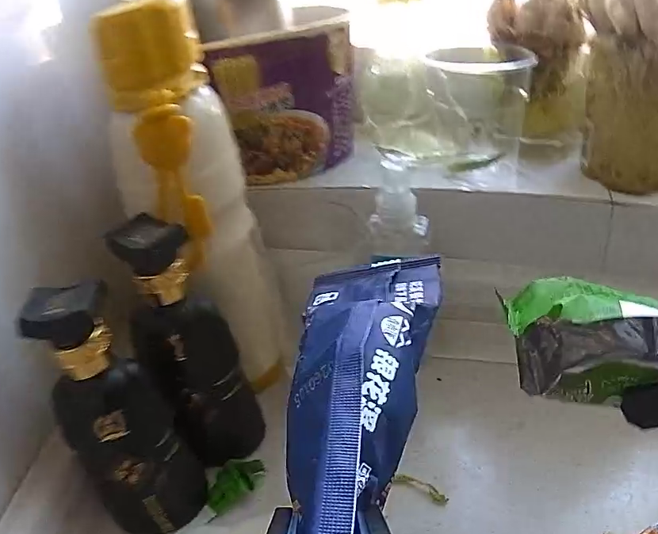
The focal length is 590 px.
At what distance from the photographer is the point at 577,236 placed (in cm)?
35.2

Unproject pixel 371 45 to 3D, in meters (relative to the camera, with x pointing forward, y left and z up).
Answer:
(0.381, -0.029, 0.153)

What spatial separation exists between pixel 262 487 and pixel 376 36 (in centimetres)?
29.7

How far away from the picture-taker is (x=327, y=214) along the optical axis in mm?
375

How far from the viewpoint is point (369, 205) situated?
364mm

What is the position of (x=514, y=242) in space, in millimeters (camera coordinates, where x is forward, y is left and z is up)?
(366, -119, 18)

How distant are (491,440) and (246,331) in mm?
160

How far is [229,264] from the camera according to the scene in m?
0.322

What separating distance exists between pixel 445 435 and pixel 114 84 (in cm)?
27.0

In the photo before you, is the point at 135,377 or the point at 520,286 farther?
the point at 520,286

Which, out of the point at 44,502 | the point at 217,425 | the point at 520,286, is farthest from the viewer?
the point at 520,286

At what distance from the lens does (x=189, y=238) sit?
0.974 ft

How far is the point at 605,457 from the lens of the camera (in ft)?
0.998

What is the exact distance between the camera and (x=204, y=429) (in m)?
0.317

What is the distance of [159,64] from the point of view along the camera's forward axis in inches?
10.53

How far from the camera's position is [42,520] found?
0.855ft

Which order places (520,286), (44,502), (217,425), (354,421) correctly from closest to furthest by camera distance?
(354,421) < (44,502) < (217,425) < (520,286)

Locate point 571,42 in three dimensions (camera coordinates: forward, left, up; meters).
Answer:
(0.337, -0.153, 0.151)

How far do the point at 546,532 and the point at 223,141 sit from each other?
269 millimetres

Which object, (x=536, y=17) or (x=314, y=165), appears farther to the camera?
(x=314, y=165)

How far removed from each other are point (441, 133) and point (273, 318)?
170 mm

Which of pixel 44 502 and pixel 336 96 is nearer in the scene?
pixel 44 502

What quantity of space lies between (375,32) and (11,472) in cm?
34.6
